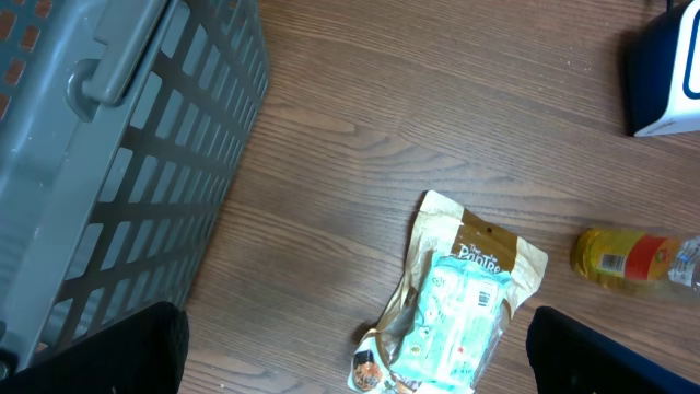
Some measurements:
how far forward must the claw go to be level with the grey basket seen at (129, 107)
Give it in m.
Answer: 0.070
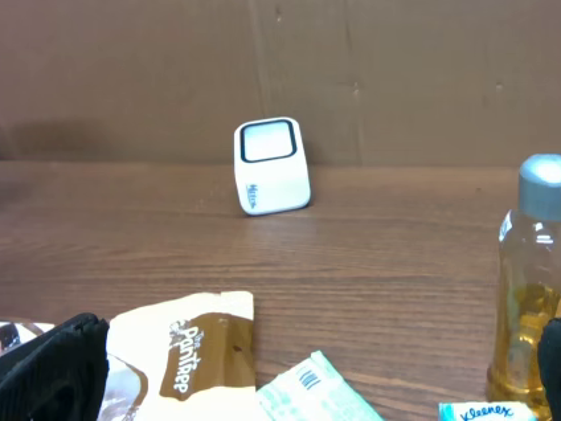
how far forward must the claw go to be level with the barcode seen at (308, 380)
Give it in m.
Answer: 0.133
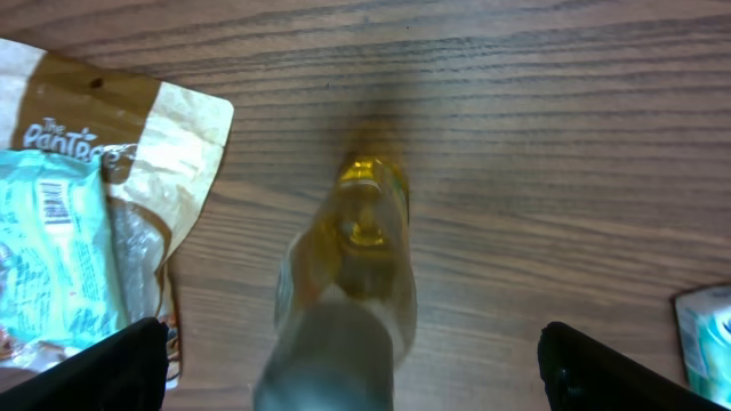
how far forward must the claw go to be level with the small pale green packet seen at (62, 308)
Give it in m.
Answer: 0.102
